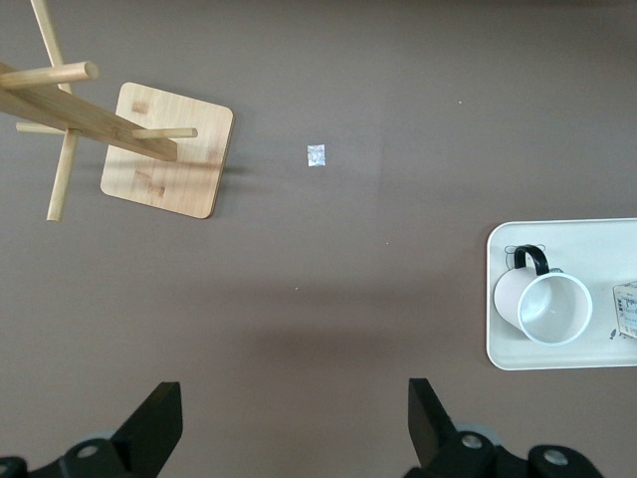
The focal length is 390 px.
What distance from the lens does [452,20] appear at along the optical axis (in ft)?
1.750

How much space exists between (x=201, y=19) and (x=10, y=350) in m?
0.558

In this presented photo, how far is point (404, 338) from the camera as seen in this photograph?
1.862ft

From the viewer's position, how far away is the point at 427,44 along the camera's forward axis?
53.6 cm

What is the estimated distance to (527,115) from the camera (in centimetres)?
54.3

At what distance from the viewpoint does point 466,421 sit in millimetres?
576

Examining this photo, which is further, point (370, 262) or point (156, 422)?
point (370, 262)

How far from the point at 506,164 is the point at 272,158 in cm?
33.4

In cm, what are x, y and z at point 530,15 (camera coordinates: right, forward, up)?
(29.0, 53.3, 31.8)

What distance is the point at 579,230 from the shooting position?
0.556 meters

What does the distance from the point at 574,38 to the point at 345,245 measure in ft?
1.417

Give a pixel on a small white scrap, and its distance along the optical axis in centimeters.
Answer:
(317, 154), 54.8 centimeters

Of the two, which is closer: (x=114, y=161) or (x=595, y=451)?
(x=114, y=161)

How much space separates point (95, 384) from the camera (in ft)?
1.882

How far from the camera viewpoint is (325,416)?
1.892 feet

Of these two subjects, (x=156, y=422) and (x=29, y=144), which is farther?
(x=29, y=144)

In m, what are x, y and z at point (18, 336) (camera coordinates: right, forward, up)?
(-0.451, 0.568, -0.138)

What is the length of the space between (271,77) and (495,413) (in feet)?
1.944
